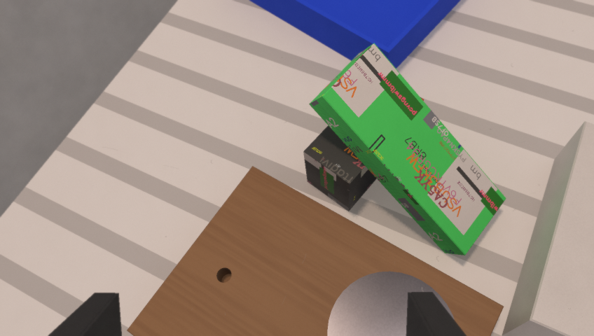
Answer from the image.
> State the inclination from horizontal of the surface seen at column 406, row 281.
0°
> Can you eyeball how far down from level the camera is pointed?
62°
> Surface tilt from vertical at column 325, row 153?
90°
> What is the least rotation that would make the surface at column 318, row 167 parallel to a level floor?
90°
